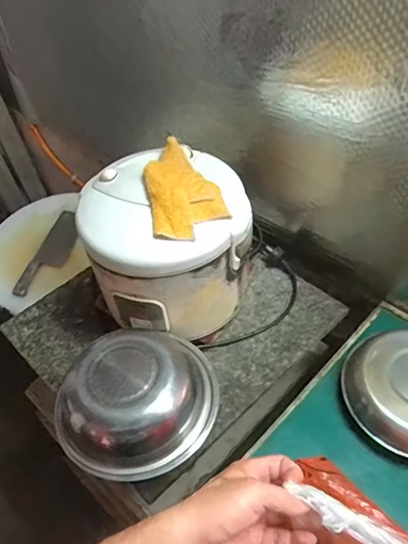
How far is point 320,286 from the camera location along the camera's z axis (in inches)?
36.38

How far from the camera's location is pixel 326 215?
2.950 feet

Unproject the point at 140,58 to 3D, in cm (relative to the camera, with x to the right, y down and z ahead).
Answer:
(-16.4, -54.6, 122.9)

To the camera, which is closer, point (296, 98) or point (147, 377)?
point (147, 377)

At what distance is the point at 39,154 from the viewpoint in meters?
1.611

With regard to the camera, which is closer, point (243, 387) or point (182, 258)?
point (182, 258)

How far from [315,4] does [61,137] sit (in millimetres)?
1033

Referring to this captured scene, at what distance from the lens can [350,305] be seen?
2.941 ft

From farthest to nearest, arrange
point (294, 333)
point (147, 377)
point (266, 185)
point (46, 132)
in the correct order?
point (46, 132)
point (266, 185)
point (294, 333)
point (147, 377)

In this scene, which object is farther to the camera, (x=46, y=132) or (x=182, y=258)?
(x=46, y=132)

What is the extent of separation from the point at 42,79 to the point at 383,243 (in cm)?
105.7

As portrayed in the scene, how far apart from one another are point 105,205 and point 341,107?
369 mm

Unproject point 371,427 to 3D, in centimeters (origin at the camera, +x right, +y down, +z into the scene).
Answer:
(24.7, 23.0, 66.8)

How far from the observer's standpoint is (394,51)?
0.594 metres

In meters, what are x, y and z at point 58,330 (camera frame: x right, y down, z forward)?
(-0.271, 0.110, 0.849)

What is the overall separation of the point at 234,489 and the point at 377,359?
0.366 m

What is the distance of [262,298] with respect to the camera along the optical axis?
0.855m

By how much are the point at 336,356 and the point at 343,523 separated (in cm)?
38.6

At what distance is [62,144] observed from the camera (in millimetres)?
1503

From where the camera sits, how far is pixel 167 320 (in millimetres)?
713

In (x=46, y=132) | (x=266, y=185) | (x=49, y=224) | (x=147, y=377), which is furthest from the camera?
(x=46, y=132)

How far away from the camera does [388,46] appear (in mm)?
597

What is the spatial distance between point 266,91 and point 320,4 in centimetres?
16.6
